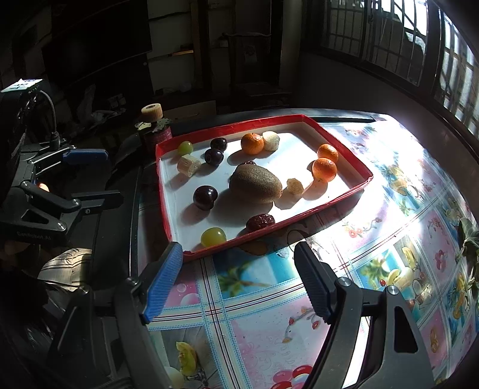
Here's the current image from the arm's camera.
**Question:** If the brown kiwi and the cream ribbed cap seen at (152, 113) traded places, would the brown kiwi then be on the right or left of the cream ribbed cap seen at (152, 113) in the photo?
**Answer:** Left.

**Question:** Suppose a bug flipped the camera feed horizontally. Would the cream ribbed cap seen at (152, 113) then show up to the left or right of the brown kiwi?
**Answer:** Right.

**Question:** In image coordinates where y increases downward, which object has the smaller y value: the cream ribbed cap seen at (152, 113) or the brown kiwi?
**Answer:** The cream ribbed cap.

